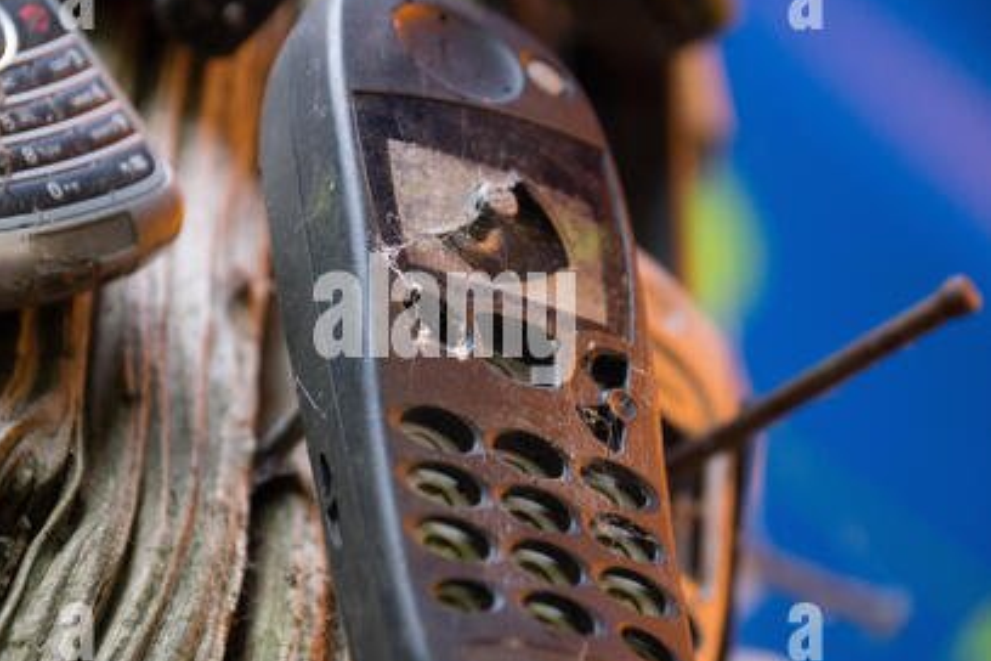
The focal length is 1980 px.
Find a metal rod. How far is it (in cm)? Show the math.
Position in the image: (829, 375)
Endpoints: (669, 470), (975, 285)
Span in pixels = sqrt((975 - 669)^2 + (470 - 285)^2) = 358 px
Real span ≈ 5.6 cm
Depth = focal length * real span / span in pixels = 1980 * 5.6 / 358 = 31.0 cm
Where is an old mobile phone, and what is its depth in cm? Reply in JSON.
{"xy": [472, 419], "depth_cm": 27.0}
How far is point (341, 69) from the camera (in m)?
0.289
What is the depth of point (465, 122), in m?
0.299
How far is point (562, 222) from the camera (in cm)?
29.9
